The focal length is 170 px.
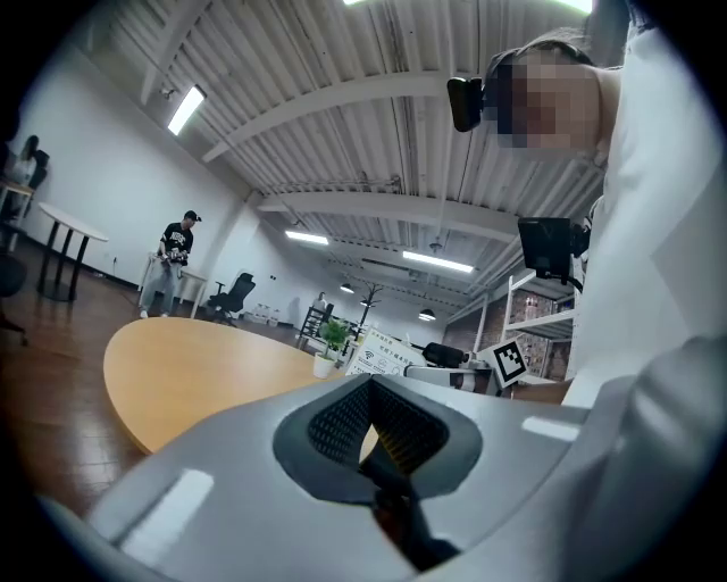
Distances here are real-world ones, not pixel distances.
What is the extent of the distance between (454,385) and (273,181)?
4255 millimetres

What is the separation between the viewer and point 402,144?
1.599 m

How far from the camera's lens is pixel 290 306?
5.542 metres

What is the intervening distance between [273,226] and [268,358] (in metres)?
4.675

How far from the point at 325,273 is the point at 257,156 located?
4049 mm

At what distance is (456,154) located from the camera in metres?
1.507

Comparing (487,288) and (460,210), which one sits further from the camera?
(487,288)

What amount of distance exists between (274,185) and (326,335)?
388.6 centimetres

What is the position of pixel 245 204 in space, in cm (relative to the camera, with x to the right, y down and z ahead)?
(-283.0, -201.2, 329.6)

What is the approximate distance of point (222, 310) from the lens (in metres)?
2.846

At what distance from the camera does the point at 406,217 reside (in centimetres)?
237.8

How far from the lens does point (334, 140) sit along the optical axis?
181.2 centimetres

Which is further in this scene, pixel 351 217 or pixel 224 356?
pixel 351 217

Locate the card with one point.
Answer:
[387, 355]

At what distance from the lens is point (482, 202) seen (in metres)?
1.998

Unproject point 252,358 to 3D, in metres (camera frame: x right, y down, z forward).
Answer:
(-0.504, 0.307, 0.649)

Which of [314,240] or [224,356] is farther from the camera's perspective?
[314,240]

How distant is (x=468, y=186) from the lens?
1867mm
